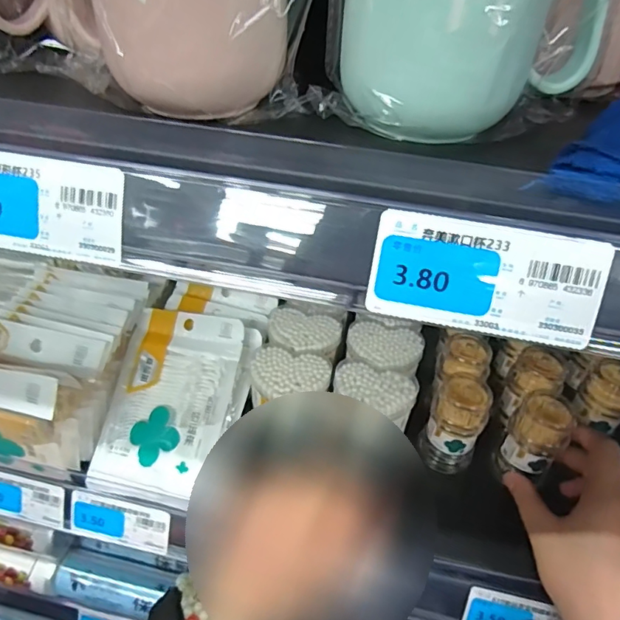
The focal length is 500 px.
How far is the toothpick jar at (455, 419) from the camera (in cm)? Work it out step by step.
Edge pixels: (470, 378), (439, 472)
Physical size ≈ 8.1 cm
Apparent size = √((470 − 439)² + (472 − 378)²) = 99 px
Depth = focal length × physical size ÷ apparent size = 500 × 8.1 ÷ 99 = 40.9 cm
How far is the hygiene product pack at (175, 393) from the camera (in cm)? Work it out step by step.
Edge pixels: (202, 314), (143, 492)
Physical size ≈ 15.0 cm
Apparent size = √((202 − 143)² + (492 − 314)²) = 188 px
Depth = focal length × physical size ÷ apparent size = 500 × 15.0 ÷ 188 = 39.9 cm
